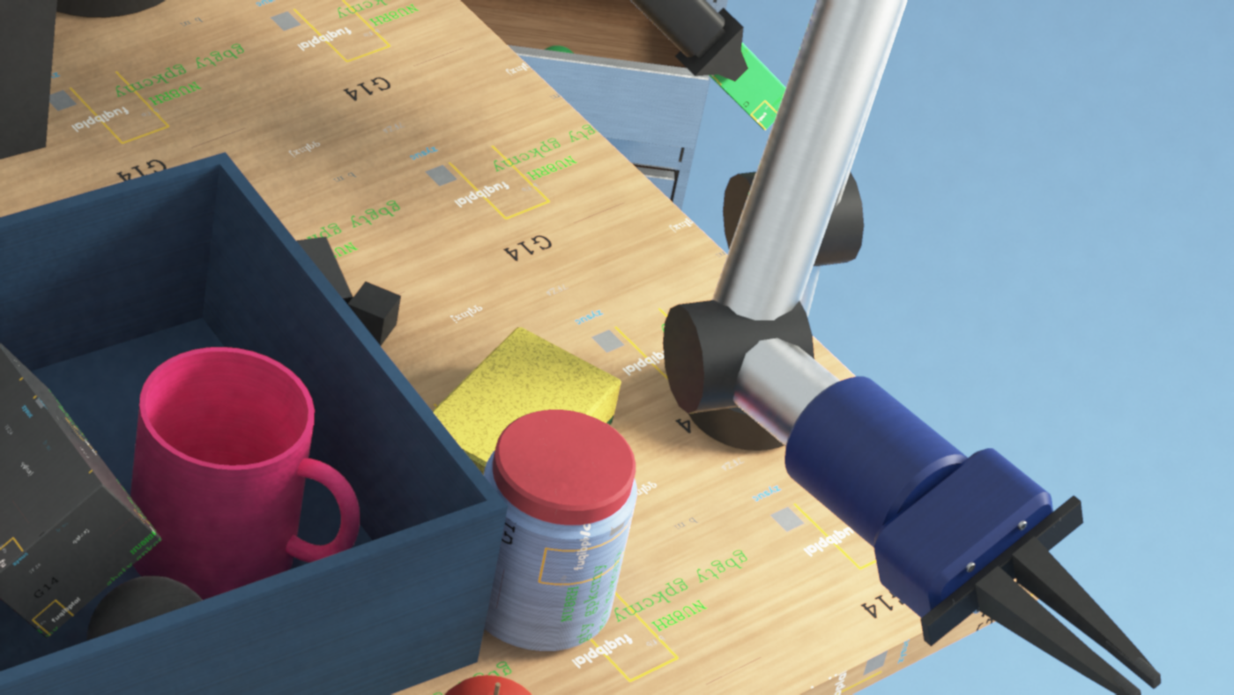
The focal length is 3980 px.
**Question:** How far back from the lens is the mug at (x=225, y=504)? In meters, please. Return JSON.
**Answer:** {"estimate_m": 2.1}

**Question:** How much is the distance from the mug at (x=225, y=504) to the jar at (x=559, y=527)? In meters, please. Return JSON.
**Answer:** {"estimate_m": 0.2}

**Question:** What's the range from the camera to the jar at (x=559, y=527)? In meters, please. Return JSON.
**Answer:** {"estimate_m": 2.1}

